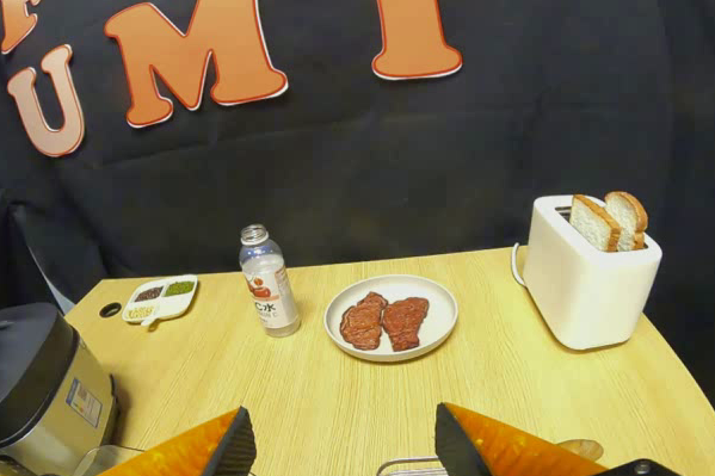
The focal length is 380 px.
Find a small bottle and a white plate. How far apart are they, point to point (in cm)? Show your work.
Small bottle: pixel (260, 258), depth ≈ 53.3 cm
White plate: pixel (398, 288), depth ≈ 63.6 cm
Offset in the image plane ≈ 22.0 cm
Depth offset = 63.6 - 53.3 = 10.3 cm
Distance = √(offset in the image plane² + depth offset²) = √(22.0² + 10.3²) = 24.3 cm
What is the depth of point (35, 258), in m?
0.927
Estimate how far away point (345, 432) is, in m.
0.390
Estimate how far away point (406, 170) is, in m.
0.712
